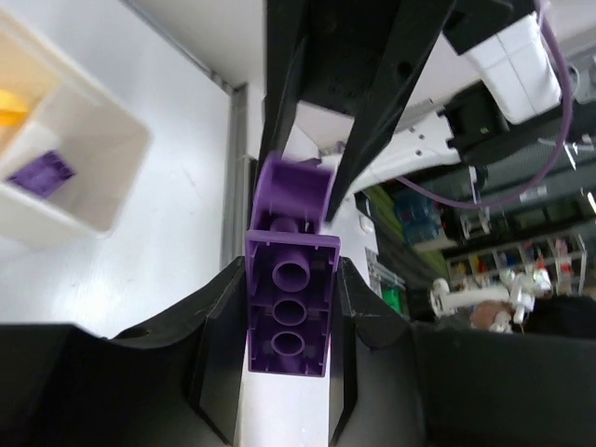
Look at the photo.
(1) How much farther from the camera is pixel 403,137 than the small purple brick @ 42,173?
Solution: Approximately 0.16 meters.
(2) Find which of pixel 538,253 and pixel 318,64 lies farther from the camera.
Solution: Pixel 538,253.
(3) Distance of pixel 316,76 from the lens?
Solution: Approximately 0.21 meters.
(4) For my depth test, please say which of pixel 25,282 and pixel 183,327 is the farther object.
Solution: Pixel 25,282.
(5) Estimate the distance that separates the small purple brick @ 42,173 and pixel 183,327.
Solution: Approximately 0.35 meters.
